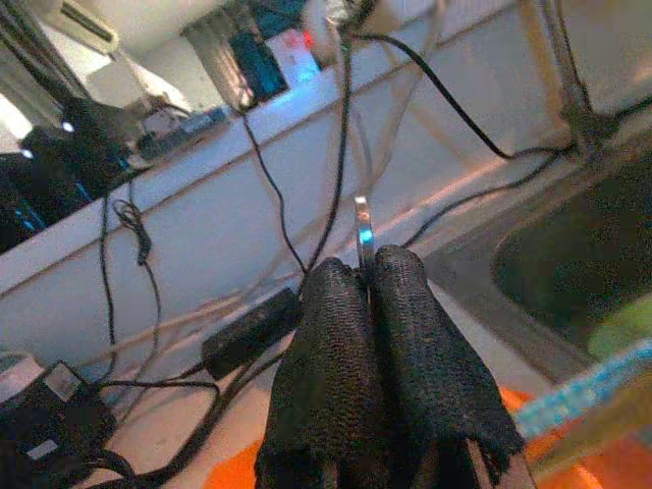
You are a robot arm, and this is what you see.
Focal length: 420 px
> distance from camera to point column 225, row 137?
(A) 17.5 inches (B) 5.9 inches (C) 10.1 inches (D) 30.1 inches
(A) 17.5 inches
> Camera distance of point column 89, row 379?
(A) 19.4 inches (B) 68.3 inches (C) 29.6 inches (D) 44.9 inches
(A) 19.4 inches
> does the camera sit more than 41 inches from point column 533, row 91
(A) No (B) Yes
(A) No
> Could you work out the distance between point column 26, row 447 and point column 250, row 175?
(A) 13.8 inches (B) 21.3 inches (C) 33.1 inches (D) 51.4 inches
(A) 13.8 inches
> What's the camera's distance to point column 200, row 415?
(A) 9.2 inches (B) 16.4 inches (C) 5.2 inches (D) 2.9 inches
(B) 16.4 inches
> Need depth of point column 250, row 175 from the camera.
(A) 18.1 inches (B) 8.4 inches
(A) 18.1 inches
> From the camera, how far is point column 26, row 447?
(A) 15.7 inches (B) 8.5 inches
(A) 15.7 inches
